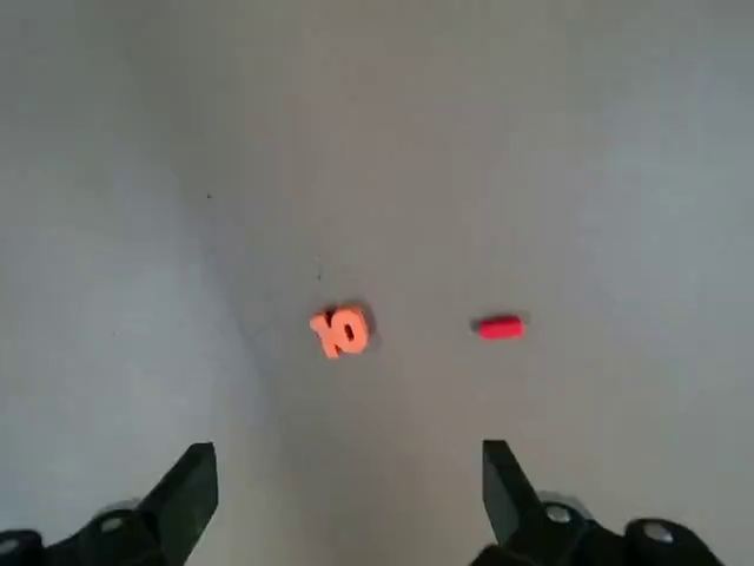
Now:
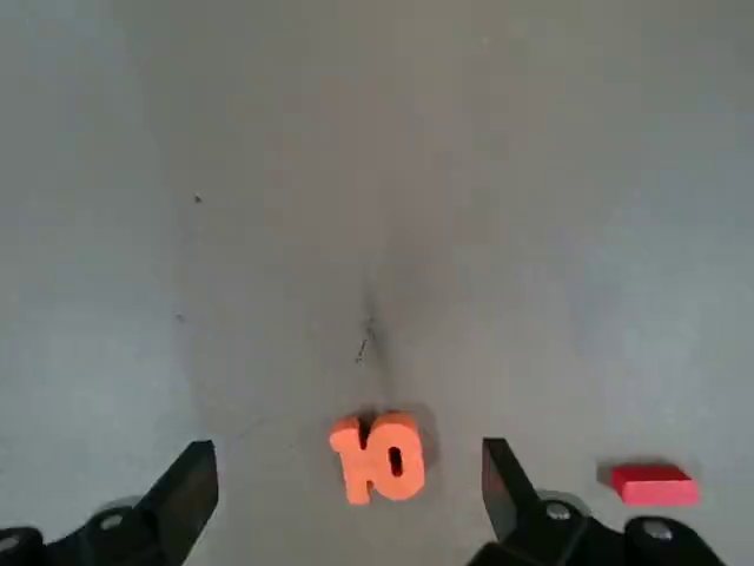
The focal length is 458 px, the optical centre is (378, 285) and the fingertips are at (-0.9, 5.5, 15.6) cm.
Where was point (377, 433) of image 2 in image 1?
[336, 318]
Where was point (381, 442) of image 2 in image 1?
[339, 322]
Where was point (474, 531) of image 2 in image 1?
[402, 367]
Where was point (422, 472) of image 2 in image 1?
[364, 336]
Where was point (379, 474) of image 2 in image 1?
[341, 340]
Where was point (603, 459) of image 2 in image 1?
[472, 317]
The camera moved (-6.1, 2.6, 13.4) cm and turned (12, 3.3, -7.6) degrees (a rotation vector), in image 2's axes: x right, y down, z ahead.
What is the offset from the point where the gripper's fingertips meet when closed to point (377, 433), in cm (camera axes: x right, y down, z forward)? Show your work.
In image 1: (336, 318)
Lens distortion: small
Corrected for the turn = (336, 318) rotated by (-12, -3.3, 7.6) degrees = (296, 410)
Parallax in x = 296 - 377 = -81 px
Pixels from centre = 296 - 378 = -82 px
Depth = (focal length * move right - pixels from centre * move ahead) / parallax = (458 * (-6.1) - (-82) * 13.4) / (-81) = (-2793.8 - (-1098.8)) / (-81) = -1695 / (-81) = 20.9 cm
Right of the camera = (x - centre x) * depth / focal length = (377 - 378) * 20.9 / 458 = 0.0 cm
Down from the camera = (y - centre y) * depth / focal length = (433 - 285) * 20.9 / 458 = 6.8 cm
From the fingertips = (right, down, depth) - fingertips = (0.0, 6.8, 20.9) - (-0.9, 5.5, 15.6) = (0.9, 1.3, 5.3) cm
Between the fingers? no
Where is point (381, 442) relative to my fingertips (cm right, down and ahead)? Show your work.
In image 1: (339, 322)
Lens distortion: small
Corrected for the turn = (339, 322) rotated by (-12, -3.3, 7.6) degrees = (299, 414)
Parallax in x = 299 - 381 = -82 px
Pixels from centre = 299 - 378 = -79 px
Depth = (focal length * move right - pixels from centre * move ahead) / parallax = (458 * (-6.1) - (-79) * 13.4) / (-82) = (-2793.8 - (-1058.6)) / (-82) = -1735.2 / (-82) = 21.2 cm
Right of the camera = (x - centre x) * depth / focal length = (381 - 378) * 21.2 / 458 = 0.1 cm
Down from the camera = (y - centre y) * depth / focal length = (442 - 285) * 21.2 / 458 = 7.3 cm
From the fingertips = (right, down, depth) - fingertips = (0.1, 7.3, 21.2) - (-0.9, 5.5, 15.6) = (1.0, 1.8, 5.6) cm
Between the fingers? no
